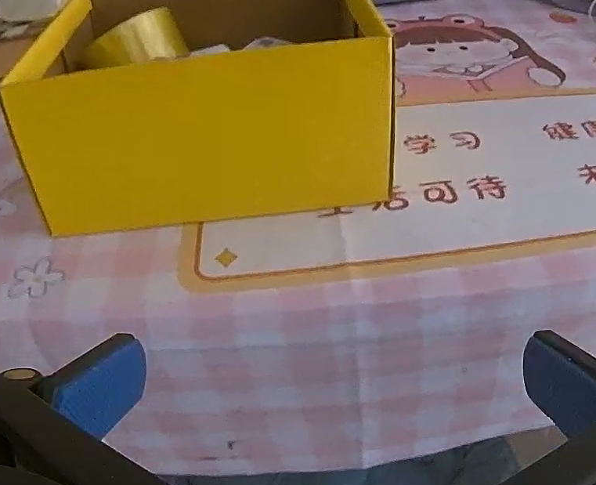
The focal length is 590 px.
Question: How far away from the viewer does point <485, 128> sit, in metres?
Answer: 0.441 metres

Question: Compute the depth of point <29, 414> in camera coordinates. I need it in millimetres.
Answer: 83 millimetres

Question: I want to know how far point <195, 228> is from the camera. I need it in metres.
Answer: 0.373 metres

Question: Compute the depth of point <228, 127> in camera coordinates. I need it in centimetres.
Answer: 33.0 centimetres

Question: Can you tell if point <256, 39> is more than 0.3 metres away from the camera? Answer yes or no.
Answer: yes

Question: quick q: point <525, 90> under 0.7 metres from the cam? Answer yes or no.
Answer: yes

